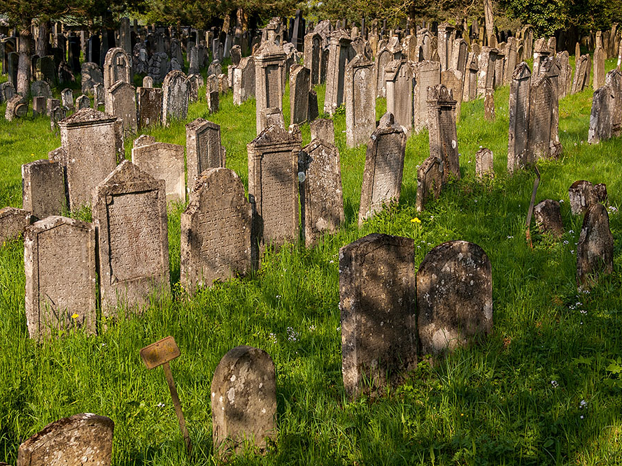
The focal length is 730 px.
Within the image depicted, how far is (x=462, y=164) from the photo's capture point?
12592mm

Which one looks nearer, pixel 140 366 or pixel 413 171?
pixel 140 366

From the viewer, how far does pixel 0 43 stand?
90.1 feet

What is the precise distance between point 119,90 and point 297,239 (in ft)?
26.5

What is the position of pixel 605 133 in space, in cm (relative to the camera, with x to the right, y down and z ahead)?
(547, -186, 1347)

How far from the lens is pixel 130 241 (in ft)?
22.5

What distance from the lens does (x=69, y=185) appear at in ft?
33.4

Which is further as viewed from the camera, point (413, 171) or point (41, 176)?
point (413, 171)

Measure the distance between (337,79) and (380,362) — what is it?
1333cm

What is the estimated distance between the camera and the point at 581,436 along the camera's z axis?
4604 mm

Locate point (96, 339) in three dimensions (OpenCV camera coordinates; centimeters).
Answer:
(-184, 92, 633)

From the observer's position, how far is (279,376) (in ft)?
18.3

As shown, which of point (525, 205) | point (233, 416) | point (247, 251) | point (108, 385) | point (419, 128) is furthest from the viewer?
point (419, 128)

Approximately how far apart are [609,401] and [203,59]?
25985 mm

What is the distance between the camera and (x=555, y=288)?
7.01m

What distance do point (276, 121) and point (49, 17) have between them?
17.9 m

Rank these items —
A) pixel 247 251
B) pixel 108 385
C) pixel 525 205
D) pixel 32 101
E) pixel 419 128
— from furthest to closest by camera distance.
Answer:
pixel 32 101
pixel 419 128
pixel 525 205
pixel 247 251
pixel 108 385

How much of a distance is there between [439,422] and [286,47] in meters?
22.3

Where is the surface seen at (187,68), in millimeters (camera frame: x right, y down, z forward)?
(-4817, -6398, 28538)

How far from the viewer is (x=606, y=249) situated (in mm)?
7073

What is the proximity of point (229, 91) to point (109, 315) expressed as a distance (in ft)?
51.1

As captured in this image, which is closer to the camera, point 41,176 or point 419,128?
point 41,176

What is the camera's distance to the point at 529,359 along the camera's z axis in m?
5.68
